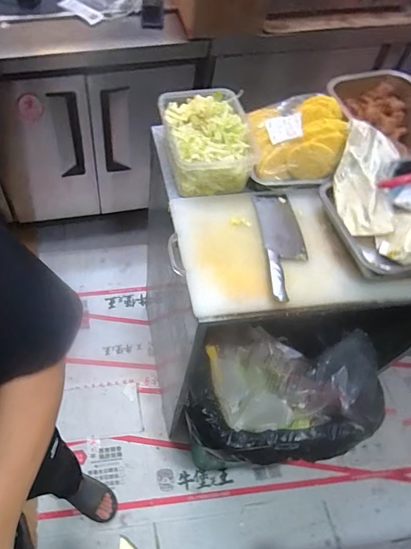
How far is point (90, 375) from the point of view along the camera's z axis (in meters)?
1.37

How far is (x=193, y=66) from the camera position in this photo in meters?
1.41

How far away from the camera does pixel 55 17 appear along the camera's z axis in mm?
1317

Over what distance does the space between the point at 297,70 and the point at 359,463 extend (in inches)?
52.39

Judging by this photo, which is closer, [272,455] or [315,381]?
[272,455]

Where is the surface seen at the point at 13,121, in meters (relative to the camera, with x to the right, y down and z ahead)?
(-0.666, -0.494, 1.317)

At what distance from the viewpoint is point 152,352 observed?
1.48 m

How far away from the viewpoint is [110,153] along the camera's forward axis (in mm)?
1575

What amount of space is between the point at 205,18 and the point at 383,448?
59.73 inches

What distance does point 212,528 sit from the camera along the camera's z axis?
111.5 centimetres

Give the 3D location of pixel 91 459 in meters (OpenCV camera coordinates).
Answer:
(-0.405, 0.663, 1.177)

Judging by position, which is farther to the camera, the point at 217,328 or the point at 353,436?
the point at 217,328

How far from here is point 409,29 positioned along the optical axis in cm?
151.3

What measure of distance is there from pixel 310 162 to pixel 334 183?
7.9 centimetres

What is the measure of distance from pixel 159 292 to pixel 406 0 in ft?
3.95

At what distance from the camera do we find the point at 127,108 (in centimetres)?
145.0

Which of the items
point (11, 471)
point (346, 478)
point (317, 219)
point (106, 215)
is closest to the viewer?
point (11, 471)

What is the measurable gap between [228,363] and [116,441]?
590 mm

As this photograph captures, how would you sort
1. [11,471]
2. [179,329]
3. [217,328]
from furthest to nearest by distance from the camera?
[179,329], [217,328], [11,471]

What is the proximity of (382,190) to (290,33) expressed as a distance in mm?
815

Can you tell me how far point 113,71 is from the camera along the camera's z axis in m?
1.34

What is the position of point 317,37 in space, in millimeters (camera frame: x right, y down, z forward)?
(315, -693, 1449)

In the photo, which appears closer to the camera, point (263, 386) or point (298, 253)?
point (298, 253)
